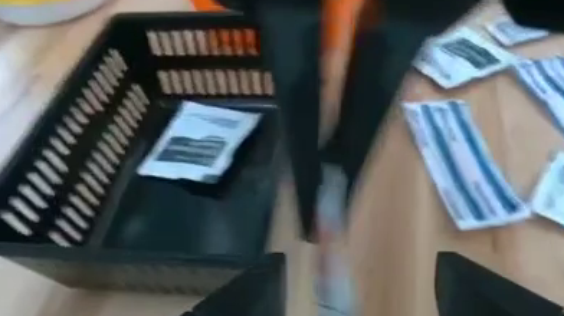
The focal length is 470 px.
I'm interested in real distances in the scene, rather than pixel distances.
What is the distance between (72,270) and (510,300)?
159 millimetres

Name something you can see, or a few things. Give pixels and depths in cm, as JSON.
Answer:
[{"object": "black basket", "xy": [74, 178], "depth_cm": 23.1}]

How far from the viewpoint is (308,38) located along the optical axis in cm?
11.0

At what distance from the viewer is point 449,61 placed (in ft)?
0.956

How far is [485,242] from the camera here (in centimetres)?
20.1

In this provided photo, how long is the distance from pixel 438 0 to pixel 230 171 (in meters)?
0.161

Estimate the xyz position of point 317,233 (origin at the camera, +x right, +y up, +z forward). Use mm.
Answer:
(9, -19, 116)

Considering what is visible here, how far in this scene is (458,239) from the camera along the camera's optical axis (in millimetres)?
204

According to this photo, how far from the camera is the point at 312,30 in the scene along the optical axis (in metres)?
0.110

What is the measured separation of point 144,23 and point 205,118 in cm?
5.9

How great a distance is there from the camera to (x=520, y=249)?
0.642 feet

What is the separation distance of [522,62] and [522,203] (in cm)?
11.3

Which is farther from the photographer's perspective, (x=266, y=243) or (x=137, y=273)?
(x=266, y=243)

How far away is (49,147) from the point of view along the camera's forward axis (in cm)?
21.9

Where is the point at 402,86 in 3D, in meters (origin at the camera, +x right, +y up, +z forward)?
(0.030, 0.018, 0.115)

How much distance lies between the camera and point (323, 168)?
116mm

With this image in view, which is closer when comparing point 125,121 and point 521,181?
point 521,181

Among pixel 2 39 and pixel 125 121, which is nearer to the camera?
pixel 125 121
